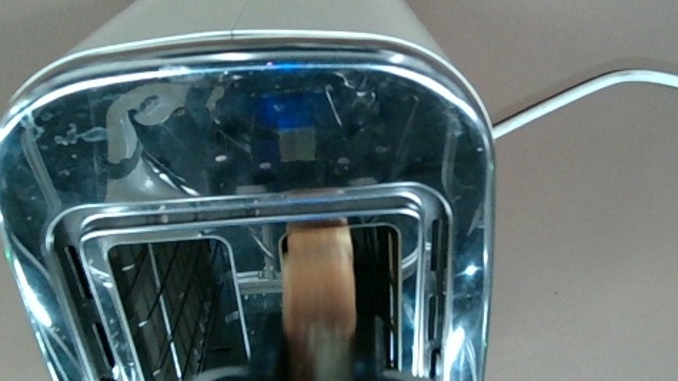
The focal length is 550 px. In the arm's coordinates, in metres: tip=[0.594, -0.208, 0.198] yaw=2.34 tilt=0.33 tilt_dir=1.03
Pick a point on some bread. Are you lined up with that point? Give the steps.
Bread: pixel (319, 290)
Going straight down, the gripper lands at: (325, 348)
Offset right in the image ≈ 0.000 m
Offset up in the image ≈ 0.028 m
Image right, in the arm's axes = (cos(yaw), sin(yaw)) = (cos(2.34), sin(2.34)) = (-0.696, 0.718)
Image up, in the arm's axes = (-sin(yaw), cos(yaw)) = (-0.718, -0.696)
Move = offset right * image right + offset up * image up = 0.000 * (-0.696, 0.718) + 0.028 * (-0.718, -0.696) = (-0.020, -0.019) m
New position = tip + move = (0.594, -0.208) + (-0.020, -0.019) = (0.574, -0.227) m
Distance to move = sqrt((-0.020)^2 + (-0.019)^2) = 0.028 m
Lined up (within 0.02 m)? 0.028 >= 0.02, so no
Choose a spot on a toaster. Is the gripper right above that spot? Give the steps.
Toaster: pixel (246, 33)
Going straight down, the gripper lands at: (325, 348)
Offset right in the image ≈ -0.017 m
Offset up in the image ≈ 0.089 m
Image right, in the arm's axes = (cos(yaw), sin(yaw)) = (cos(2.34), sin(2.34)) = (-0.696, 0.718)
Image up, in the arm's axes = (-sin(yaw), cos(yaw)) = (-0.718, -0.696)
Move = offset right * image right + offset up * image up = -0.017 * (-0.696, 0.718) + 0.089 * (-0.718, -0.696) = (-0.052, -0.074) m
New position = tip + move = (0.594, -0.208) + (-0.052, -0.074) = (0.542, -0.282) m
Distance to move = sqrt((-0.052)^2 + (-0.074)^2) = 0.090 m
Lined up (within 0.02 m)? 0.090 >= 0.02, so no
